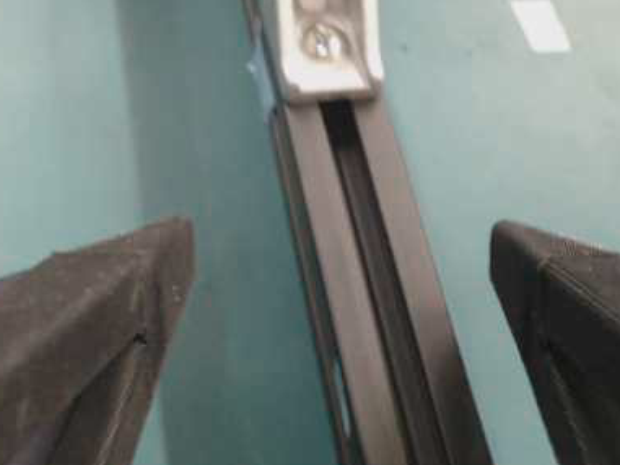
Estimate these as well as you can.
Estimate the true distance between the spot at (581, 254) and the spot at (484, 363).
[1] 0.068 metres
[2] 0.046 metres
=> [1]
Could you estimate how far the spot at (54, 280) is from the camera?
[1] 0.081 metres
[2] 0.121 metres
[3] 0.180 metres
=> [2]
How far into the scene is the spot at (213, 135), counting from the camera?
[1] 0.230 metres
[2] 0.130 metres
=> [1]
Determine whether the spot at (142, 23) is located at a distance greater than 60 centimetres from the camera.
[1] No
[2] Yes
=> [1]
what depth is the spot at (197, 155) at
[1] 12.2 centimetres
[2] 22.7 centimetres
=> [2]
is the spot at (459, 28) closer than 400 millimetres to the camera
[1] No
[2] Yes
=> [2]
